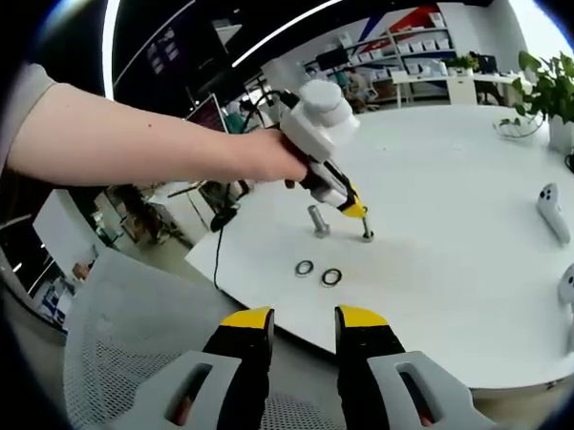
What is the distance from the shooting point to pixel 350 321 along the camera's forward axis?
0.285 ft

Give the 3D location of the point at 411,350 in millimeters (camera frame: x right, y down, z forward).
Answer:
(144, 160, 164)

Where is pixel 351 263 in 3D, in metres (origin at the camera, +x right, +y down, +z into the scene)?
(0.107, 0.081, 0.316)

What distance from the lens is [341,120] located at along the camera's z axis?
0.180 m

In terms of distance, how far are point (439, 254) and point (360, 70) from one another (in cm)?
546.1

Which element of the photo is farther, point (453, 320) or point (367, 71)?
point (367, 71)

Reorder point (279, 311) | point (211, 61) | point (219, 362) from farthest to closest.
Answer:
point (211, 61) > point (279, 311) > point (219, 362)

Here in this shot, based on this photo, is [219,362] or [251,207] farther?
[251,207]

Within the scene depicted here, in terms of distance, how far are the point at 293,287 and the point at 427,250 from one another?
23.2 centimetres

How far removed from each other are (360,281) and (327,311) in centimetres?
6.8

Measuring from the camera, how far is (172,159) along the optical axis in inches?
6.40

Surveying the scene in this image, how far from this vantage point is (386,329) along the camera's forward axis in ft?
0.247

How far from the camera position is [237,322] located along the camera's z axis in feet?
0.289

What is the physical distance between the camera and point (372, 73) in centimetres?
376.2

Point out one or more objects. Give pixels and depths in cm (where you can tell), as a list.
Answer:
- thin upright stud (367, 235): 33.0 cm
- thicker metal stud (318, 221): 38.6 cm
- grey mesh chair (117, 353)

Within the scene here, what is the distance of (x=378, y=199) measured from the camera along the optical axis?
409mm

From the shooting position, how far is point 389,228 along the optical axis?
1.094 ft

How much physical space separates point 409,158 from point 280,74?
5687mm
